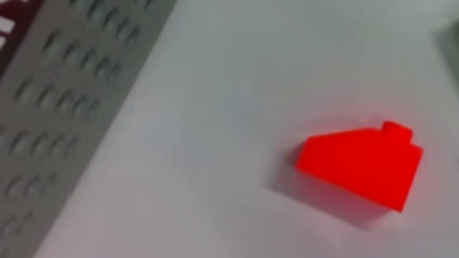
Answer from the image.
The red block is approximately 0.7 in in width.
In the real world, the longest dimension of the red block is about 1.1 in.
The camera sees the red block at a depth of 7.3 in.
